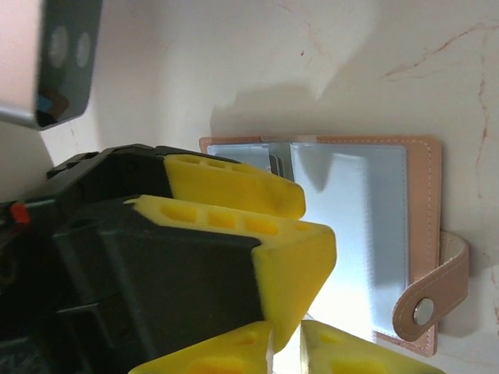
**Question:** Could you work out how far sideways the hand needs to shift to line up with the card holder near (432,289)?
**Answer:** 0.050m to the right

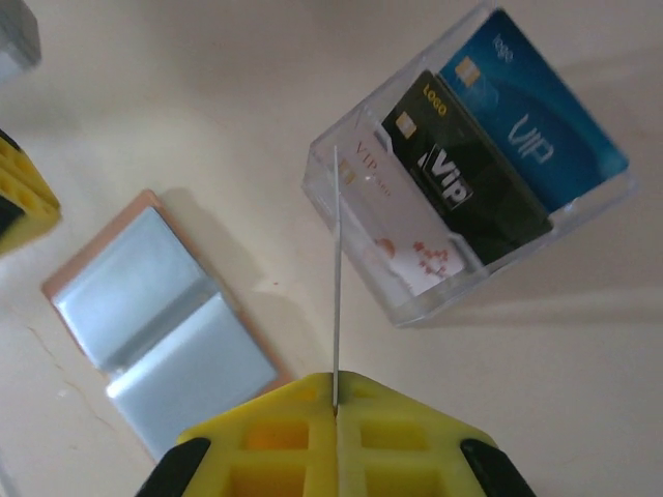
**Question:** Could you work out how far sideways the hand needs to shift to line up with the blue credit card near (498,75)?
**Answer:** 0.070m to the right

